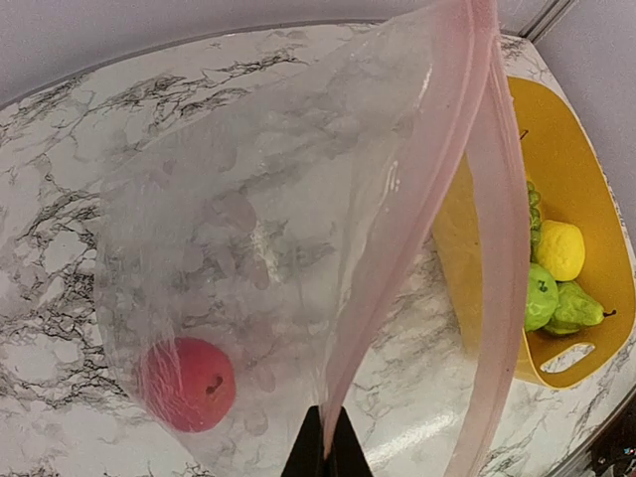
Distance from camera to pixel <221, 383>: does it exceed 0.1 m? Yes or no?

yes

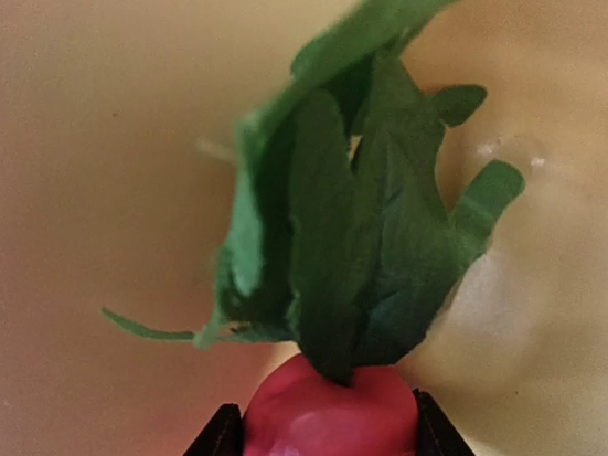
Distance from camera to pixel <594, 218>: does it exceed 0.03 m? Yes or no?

yes

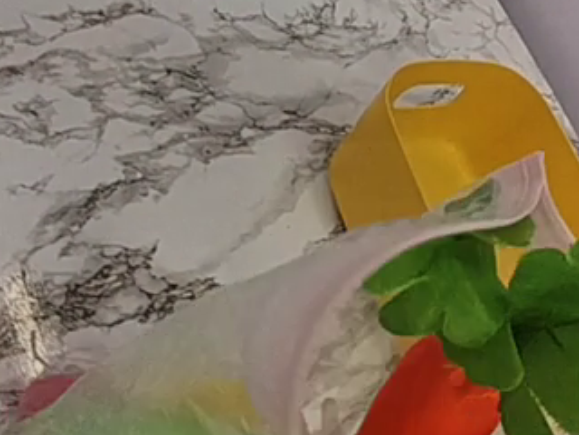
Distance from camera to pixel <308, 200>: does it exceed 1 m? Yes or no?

no

